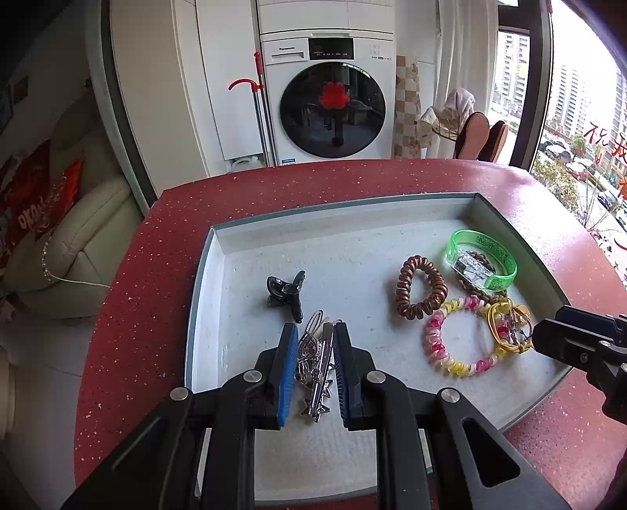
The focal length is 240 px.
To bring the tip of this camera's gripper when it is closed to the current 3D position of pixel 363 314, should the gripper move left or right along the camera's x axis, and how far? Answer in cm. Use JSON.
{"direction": "right", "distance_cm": 3.5}

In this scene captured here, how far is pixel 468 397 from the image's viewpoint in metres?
0.122

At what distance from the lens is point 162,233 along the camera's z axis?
27.4 cm

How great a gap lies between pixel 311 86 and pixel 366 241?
3.272ft

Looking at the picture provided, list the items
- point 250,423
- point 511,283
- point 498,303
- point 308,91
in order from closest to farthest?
point 250,423, point 498,303, point 511,283, point 308,91

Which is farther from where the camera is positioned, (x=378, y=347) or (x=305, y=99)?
(x=305, y=99)

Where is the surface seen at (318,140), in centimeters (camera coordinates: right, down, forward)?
(0.9, -61.8, 105.6)

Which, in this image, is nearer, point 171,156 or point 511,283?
point 511,283

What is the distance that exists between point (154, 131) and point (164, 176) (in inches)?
7.87

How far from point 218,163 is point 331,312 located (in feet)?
3.482

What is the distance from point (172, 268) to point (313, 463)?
0.738 feet

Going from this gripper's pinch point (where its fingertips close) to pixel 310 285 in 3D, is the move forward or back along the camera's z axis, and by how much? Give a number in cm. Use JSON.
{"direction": "forward", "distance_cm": 6.5}

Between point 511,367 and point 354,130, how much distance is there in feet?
3.835

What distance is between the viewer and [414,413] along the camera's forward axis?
0.064 meters

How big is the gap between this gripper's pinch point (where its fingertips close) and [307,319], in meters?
0.044

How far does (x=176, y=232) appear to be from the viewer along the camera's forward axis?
0.892 ft

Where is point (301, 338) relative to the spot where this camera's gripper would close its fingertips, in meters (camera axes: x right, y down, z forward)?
(-0.010, 0.013, 0.031)

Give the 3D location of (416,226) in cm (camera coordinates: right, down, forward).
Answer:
(10.7, -4.5, 24.0)

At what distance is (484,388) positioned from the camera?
0.405 feet

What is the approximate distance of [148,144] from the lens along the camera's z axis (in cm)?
66.7

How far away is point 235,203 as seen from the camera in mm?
299

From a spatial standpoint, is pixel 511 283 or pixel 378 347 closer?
pixel 378 347

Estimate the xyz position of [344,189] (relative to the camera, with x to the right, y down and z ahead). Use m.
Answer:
(0.037, -0.103, 0.303)

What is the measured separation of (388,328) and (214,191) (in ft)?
1.015

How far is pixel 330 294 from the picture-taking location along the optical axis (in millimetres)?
188

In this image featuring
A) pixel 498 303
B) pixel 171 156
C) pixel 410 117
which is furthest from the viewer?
pixel 410 117

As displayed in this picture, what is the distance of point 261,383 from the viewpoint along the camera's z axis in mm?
76
